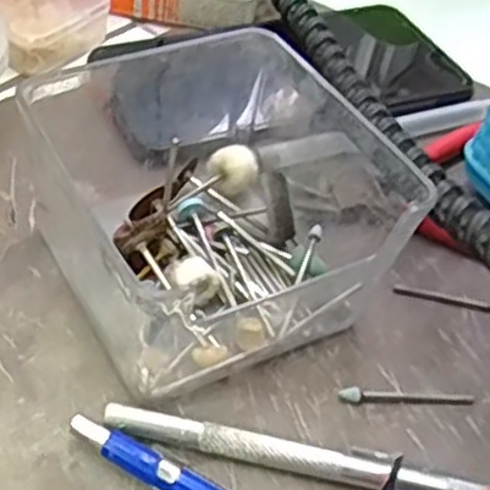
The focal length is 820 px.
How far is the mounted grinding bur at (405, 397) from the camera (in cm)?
25.1
